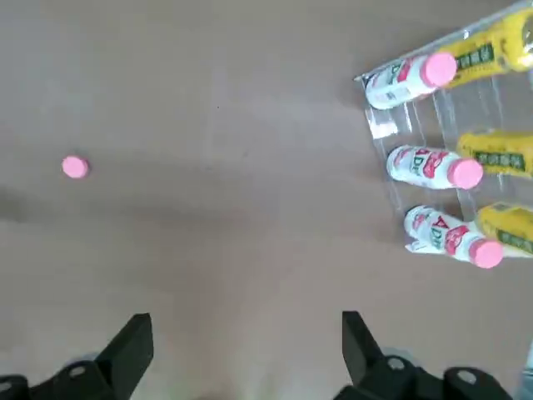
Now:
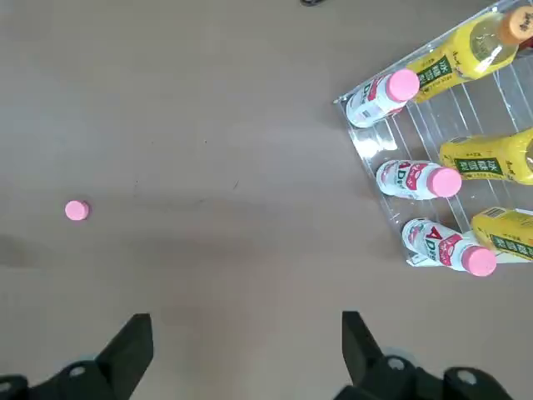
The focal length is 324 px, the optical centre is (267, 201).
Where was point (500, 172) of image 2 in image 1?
[523, 169]
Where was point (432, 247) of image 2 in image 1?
[438, 236]
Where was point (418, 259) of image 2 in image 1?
[418, 246]
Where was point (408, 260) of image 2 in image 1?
[407, 246]
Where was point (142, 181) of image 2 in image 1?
[147, 142]
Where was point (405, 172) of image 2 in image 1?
[422, 160]
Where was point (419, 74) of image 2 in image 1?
[456, 59]
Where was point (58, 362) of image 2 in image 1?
[49, 318]
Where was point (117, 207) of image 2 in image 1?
[119, 168]
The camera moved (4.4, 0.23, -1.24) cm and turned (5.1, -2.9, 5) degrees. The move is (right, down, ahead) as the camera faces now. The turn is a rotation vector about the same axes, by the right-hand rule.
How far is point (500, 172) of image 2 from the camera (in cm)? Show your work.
Same point in image 1: (523, 169)
Lens distortion: small
Corrected for the turn = (523, 169) rotated by (-5.1, 2.9, -5) degrees = (546, 174)
Disparity in x = 546 − 500 = 46 px
Pixels from centre = 546 − 267 = 279 px
Depth = (focal length × move right − pixels from centre × move ahead) / disparity = (324 × 4.4 − 279 × (-1.24)) / 46 = (1425.6 − (-345.96)) / 46 = 1771.56 / 46 = 38.5 cm
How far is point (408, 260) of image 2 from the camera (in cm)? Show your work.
Same point in image 1: (407, 246)
Lens distortion: small
Corrected for the turn = (407, 246) rotated by (-5.1, 2.9, -5) degrees = (434, 264)
Disparity in x = 434 − 408 = 26 px
Pixels from centre = 434 − 267 = 167 px
Depth = (focal length × move right − pixels from centre × move ahead) / disparity = (324 × 4.4 − 167 × (-1.24)) / 26 = (1425.6 − (-207.08)) / 26 = 1632.68 / 26 = 62.8 cm
